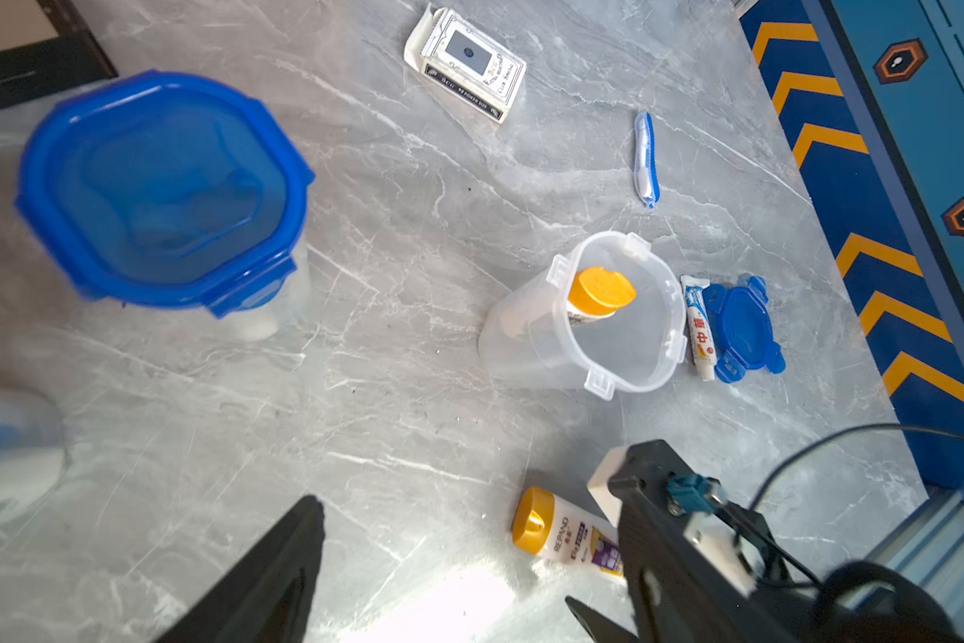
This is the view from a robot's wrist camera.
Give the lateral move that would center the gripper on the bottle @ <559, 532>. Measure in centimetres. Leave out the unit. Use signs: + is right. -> +6.3
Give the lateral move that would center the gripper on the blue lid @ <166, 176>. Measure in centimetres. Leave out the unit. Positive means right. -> -11.1
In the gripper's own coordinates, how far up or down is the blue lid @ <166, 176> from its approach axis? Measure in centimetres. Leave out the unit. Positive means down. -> -6.4
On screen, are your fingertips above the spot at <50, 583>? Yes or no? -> yes
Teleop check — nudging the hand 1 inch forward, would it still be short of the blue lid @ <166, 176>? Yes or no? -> yes
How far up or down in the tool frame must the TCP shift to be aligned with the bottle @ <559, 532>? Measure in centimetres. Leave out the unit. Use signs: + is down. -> +18.2
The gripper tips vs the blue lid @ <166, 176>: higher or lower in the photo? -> lower
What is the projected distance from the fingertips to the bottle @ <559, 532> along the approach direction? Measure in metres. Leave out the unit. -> 0.115
